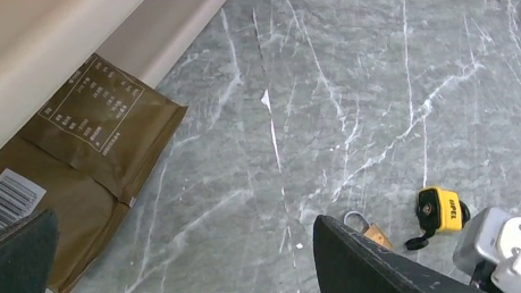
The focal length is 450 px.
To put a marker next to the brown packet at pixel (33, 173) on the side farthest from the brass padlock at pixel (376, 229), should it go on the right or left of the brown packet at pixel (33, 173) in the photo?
left
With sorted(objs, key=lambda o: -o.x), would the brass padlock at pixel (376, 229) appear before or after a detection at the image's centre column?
before
